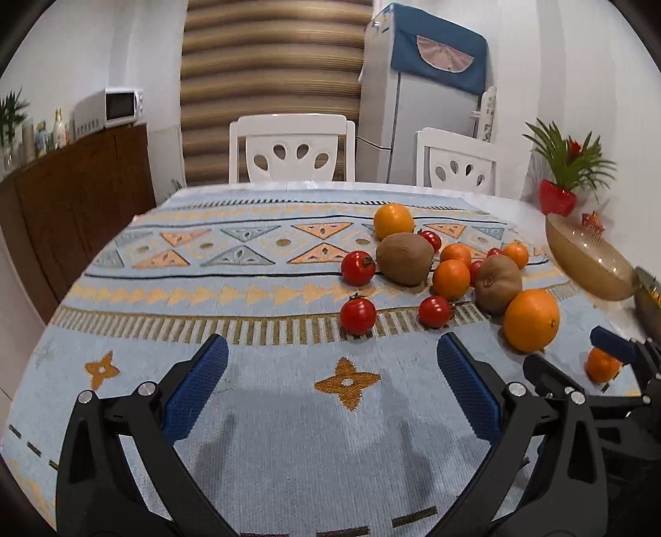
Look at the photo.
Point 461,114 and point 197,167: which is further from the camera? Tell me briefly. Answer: Looks like point 197,167.
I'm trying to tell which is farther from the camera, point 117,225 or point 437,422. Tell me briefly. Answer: Point 117,225 is further.
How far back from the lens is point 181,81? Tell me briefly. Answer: 121.5 cm or so.
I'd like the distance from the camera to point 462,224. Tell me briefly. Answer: Somewhere near 39.3 cm.
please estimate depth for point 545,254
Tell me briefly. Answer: Roughly 33.7 cm.
